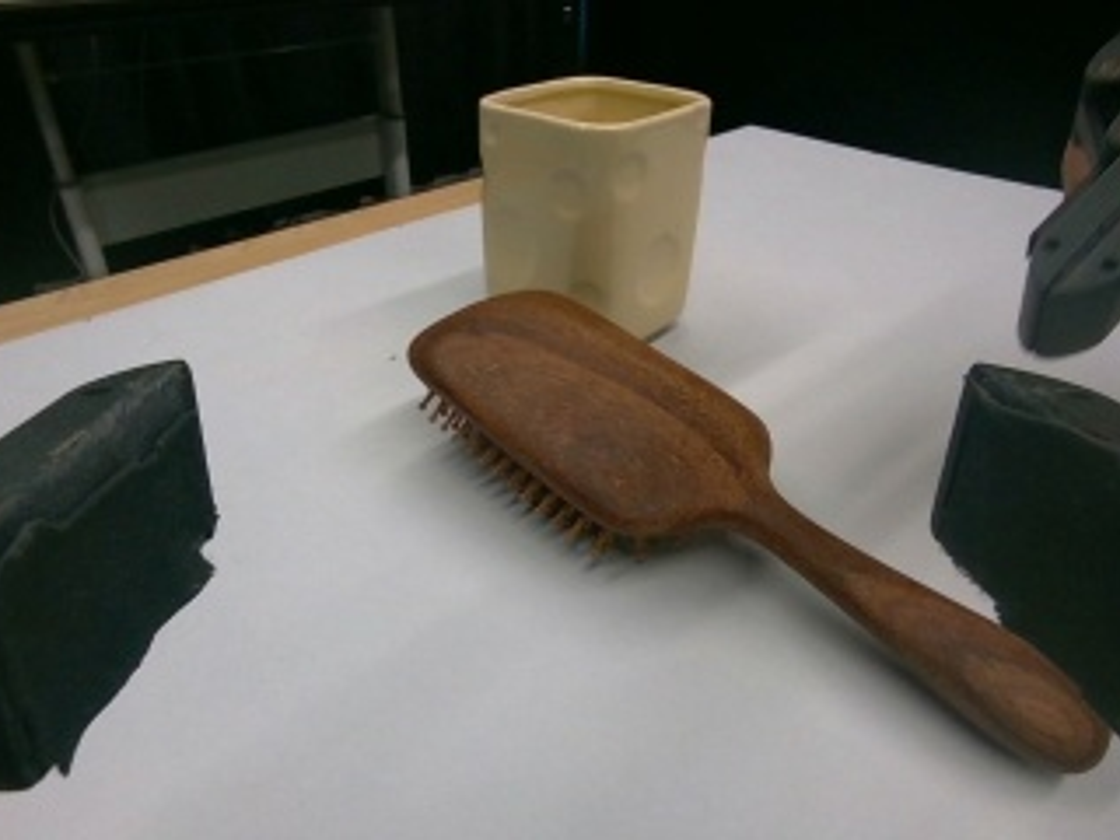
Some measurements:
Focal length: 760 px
Question: Could you tell me the width of the brush handle located at (971, 659)? A rough figure will do.
Answer: 21 mm

Question: Need the closer of the cup located at (589, 138) and the brush handle located at (971, 659) to the camera.
Answer: the brush handle

